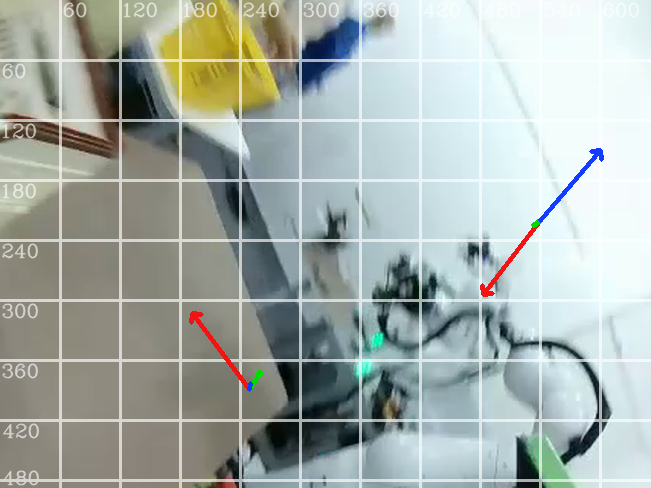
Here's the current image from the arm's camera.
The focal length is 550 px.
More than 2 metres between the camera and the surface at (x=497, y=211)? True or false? True
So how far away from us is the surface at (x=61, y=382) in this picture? Around 0.61 metres
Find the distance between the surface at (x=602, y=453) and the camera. Around 3.12 metres
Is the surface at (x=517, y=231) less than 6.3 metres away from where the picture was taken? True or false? True
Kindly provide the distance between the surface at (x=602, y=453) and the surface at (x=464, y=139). Around 2.21 metres
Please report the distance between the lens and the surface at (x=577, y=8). Around 2.95 metres
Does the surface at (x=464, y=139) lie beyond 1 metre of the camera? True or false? True
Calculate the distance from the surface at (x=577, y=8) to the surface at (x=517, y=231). Around 1.45 metres
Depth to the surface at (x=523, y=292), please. Around 3.15 metres
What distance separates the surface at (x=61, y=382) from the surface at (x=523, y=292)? Around 2.96 metres
